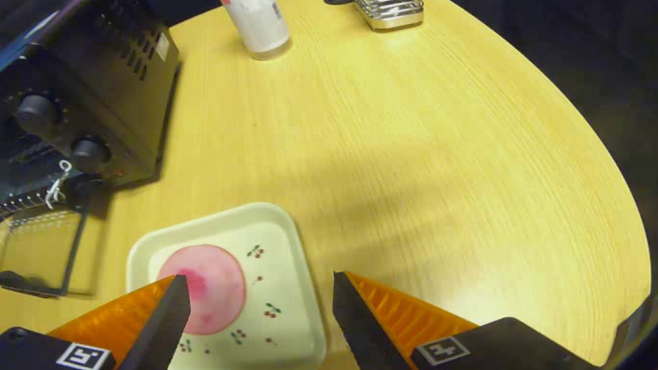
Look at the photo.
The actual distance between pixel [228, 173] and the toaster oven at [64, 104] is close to 164 millimeters.
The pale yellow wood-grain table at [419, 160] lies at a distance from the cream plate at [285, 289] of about 153 millimeters.
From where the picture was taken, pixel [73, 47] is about 164 millimeters away.
